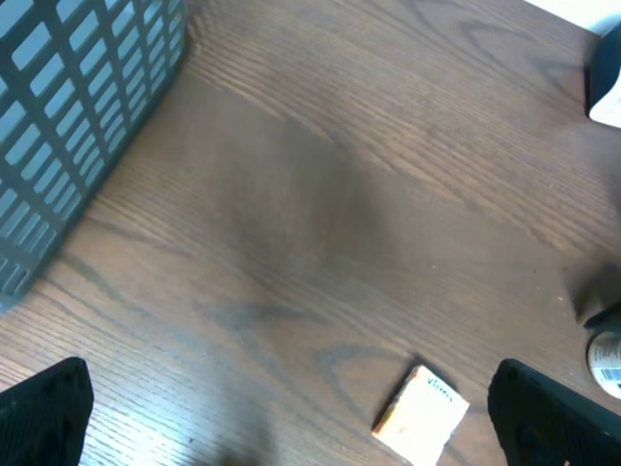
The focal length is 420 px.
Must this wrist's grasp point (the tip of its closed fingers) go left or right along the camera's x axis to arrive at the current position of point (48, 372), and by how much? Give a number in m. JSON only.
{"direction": "left", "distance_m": 0.047}

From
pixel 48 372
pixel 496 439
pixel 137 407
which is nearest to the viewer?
pixel 48 372

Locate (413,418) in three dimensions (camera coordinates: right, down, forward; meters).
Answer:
(0.087, 0.158, 0.362)

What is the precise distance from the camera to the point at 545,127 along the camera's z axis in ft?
1.739

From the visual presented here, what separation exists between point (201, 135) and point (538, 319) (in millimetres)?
401

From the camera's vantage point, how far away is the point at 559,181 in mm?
508

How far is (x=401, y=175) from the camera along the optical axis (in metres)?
0.468

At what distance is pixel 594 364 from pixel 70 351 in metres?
0.501

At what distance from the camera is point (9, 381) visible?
33.4cm

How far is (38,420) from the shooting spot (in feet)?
0.251

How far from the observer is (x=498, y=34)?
0.564 metres

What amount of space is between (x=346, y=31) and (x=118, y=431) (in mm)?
492

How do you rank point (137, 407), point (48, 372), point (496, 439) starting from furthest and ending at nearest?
point (496, 439), point (137, 407), point (48, 372)

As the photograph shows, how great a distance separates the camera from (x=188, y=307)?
1.248 ft

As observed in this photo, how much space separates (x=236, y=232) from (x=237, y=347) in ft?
0.360

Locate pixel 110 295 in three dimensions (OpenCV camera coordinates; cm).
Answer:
(-18.1, 5.7, 37.0)

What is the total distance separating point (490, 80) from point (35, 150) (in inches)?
20.03

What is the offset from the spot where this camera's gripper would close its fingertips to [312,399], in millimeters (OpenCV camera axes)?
(7, 116, 283)

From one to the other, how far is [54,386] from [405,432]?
1.102 feet

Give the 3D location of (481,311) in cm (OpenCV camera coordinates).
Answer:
(17.4, 8.0, 43.7)

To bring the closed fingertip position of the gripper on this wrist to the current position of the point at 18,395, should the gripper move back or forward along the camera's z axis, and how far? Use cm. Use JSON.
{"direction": "back", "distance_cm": 2.3}

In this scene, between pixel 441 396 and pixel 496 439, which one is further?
pixel 496 439

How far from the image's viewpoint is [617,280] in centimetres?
48.2

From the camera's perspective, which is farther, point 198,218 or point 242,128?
point 242,128

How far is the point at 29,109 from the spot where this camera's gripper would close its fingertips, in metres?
0.222

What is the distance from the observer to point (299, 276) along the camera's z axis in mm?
410

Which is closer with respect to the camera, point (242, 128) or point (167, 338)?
point (167, 338)
